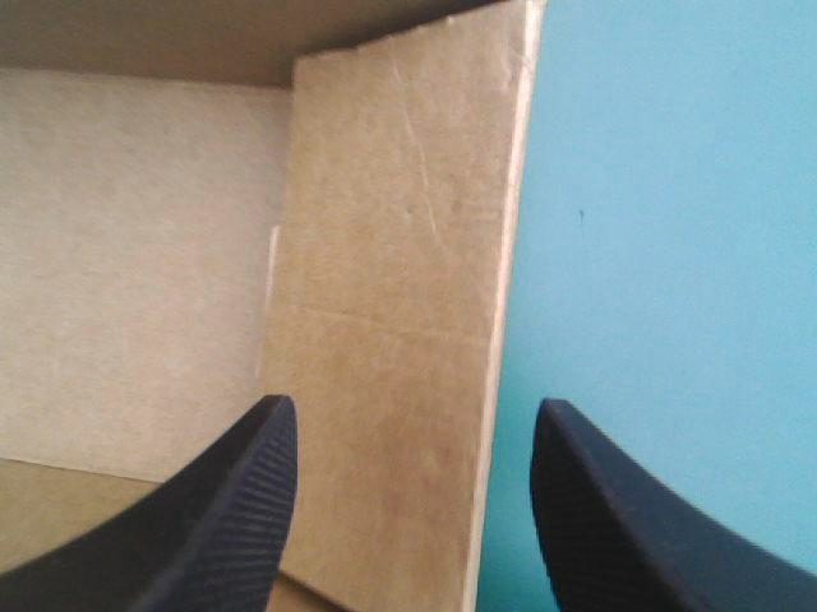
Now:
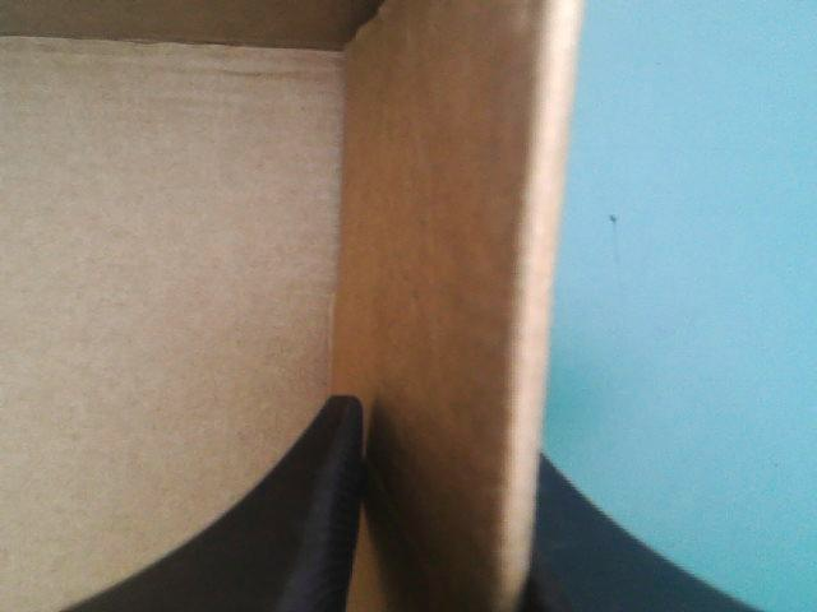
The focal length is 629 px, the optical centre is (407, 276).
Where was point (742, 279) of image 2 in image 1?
[663, 250]
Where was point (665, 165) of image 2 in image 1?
[616, 179]
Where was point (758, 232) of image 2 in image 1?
[674, 221]
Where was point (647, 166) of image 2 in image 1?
[605, 180]
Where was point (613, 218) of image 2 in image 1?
[582, 213]
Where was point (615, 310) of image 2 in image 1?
[584, 266]
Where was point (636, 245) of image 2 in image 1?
[597, 226]
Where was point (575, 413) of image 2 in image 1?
[556, 329]
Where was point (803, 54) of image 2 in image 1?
[701, 117]
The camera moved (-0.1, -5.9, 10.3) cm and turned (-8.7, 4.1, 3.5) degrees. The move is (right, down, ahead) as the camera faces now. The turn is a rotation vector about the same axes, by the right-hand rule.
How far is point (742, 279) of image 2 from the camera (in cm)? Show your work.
Same point in image 1: (663, 250)
Lens distortion: small
Without the rotation = (663, 250) rotated by (8.7, -4.1, -3.5) degrees = (611, 141)
Shift in y = 141 - 279 = -138 px
Pixels from centre = 141 - 276 = -135 px
Depth = (focal length * move down - pixels from centre * move ahead) / shift = (629 * (-5.9) - (-135) * 10.3) / (-138) = (-3711.1 - (-1390.5)) / (-138) = -2320.6 / (-138) = 16.8 cm
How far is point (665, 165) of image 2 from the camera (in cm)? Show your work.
Same point in image 1: (616, 179)
Lens distortion: small
Without the rotation = (616, 179) rotated by (8.7, -4.1, -3.5) degrees = (564, 70)
Shift in x = 564 - 665 = -101 px
Pixels from centre = 564 - 407 = 157 px
Depth = (focal length * move right - pixels from centre * move ahead) / shift = (629 * (-0.1) - 157 * 10.3) / (-101) = (-62.9 - 1617.1) / (-101) = -1680 / (-101) = 16.6 cm
